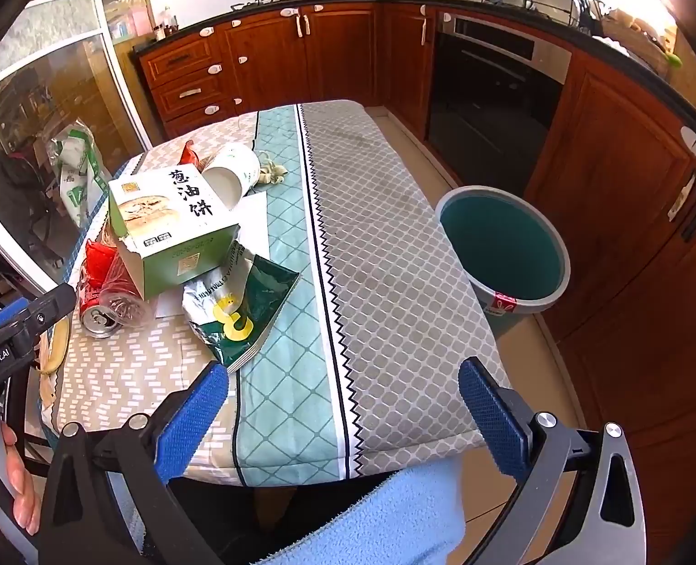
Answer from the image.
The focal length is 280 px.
1. Is point (370, 481) more remote from the camera than point (570, 367)? Yes or no?
no
2. Distance between point (384, 512) and point (254, 424) please
13.7 centimetres
3. Less than 60 centimetres from the camera: is that where point (471, 161) is? Yes or no?
no
4. What distance is point (254, 424) from the camera at?
19.0 centimetres
5. Please report the distance between the lens and point (384, 512).
18.1 centimetres
6. what's the gap in depth from point (132, 234) to point (278, 65)
89.5 centimetres
